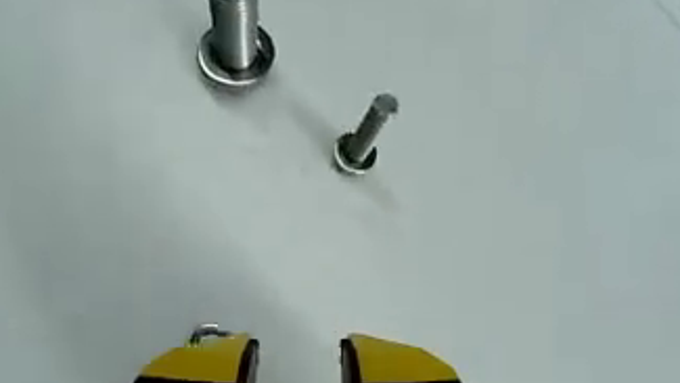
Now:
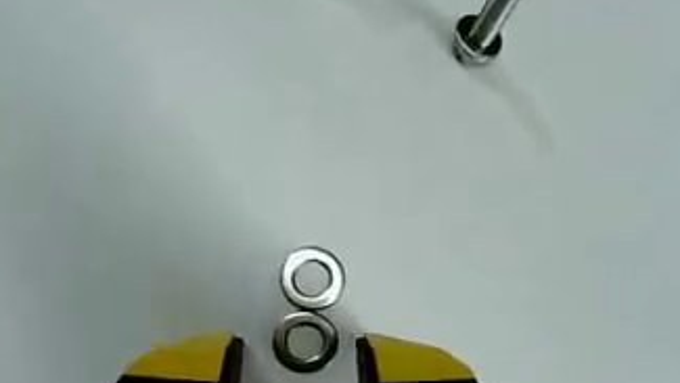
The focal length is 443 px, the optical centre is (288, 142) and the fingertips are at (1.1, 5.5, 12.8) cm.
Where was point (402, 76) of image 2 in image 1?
[287, 187]
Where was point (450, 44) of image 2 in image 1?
[332, 157]
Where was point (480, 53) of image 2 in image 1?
[356, 167]
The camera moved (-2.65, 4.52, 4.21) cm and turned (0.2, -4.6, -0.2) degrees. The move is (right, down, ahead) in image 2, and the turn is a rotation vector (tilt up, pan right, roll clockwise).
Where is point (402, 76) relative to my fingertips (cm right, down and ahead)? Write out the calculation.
In image 1: (287, 187)
Lens distortion: small
With the camera's turn undone = (287, 187) rotated by (-0.2, 4.6, 0.2) degrees = (322, 189)
Parallax in y = 189 - 76 = 113 px
Pixels from centre = 189 - 142 = 47 px
Depth = (focal length × move down - pixels from centre × move ahead) / parallax = (443 × 4.52 - 47 × 4.21) / 113 = (2002.36 - 197.87) / 113 = 1804.49 / 113 = 16.0 cm
Right of the camera ≈ 4.2 cm
Down from the camera ≈ -2.5 cm
From the fingertips = (right, down, depth) - fingertips = (4.2, -2.5, 16.0) - (1.1, 5.5, 12.8) = (3.1, -8.0, 3.2) cm
Would the fingertips close on that exact spot? no
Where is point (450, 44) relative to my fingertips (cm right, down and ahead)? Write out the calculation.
In image 1: (332, 157)
Lens distortion: small
With the camera's turn undone = (332, 157) rotated by (-0.2, 4.6, 0.2) degrees = (368, 159)
Parallax in y = 159 - 44 = 115 px
Pixels from centre = 159 - 142 = 17 px
Depth = (focal length × move down - pixels from centre × move ahead) / parallax = (443 × 4.52 - 17 × 4.21) / 115 = (2002.36 - 71.57) / 115 = 1930.79 / 115 = 16.8 cm
Right of the camera ≈ 6.6 cm
Down from the camera ≈ -4.0 cm
From the fingertips = (right, down, depth) - fingertips = (6.6, -4.0, 16.8) - (1.1, 5.5, 12.8) = (5.5, -9.5, 4.0) cm
Would the fingertips close on that exact spot? no
